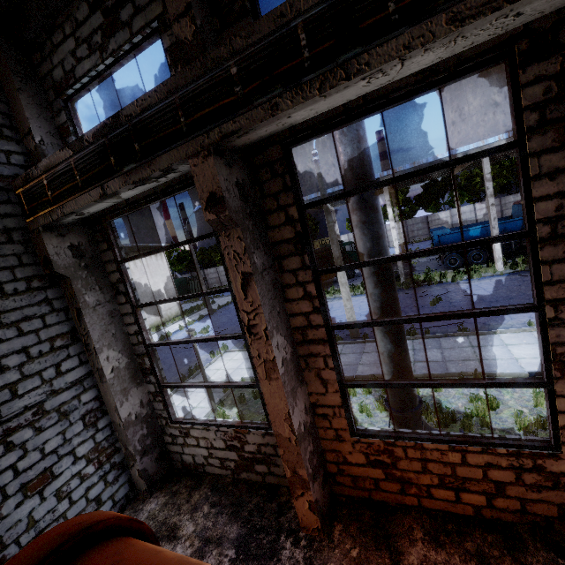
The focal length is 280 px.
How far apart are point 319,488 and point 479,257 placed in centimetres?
2215

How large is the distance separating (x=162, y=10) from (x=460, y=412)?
10636mm

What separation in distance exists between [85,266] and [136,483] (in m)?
5.26

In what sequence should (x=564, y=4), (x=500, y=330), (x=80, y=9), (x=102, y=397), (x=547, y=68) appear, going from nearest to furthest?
(x=564, y=4) → (x=547, y=68) → (x=80, y=9) → (x=102, y=397) → (x=500, y=330)

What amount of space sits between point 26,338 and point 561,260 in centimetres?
858

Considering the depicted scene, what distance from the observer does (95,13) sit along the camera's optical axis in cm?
507

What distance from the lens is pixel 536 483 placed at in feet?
13.3

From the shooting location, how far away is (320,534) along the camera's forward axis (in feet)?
15.8

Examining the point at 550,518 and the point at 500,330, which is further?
the point at 500,330

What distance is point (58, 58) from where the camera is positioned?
5648 mm

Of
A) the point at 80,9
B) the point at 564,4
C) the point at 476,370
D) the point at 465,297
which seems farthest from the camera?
the point at 465,297

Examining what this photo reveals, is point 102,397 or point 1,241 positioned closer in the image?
point 1,241

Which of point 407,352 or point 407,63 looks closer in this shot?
point 407,63

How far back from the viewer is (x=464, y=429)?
679cm

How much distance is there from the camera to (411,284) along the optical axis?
20781mm

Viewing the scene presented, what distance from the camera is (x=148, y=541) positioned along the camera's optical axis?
13.6ft

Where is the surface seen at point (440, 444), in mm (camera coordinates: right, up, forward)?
(2493, -2563, 4469)

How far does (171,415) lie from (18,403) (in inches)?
116

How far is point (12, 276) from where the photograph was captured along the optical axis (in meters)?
5.37

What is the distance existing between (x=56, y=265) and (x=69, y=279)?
365 millimetres

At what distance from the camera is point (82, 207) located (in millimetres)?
5012

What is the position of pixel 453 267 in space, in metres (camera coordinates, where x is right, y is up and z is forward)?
(13.27, 1.20, 21.94)

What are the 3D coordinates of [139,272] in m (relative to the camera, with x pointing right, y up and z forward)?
(-14.15, 1.01, 28.05)
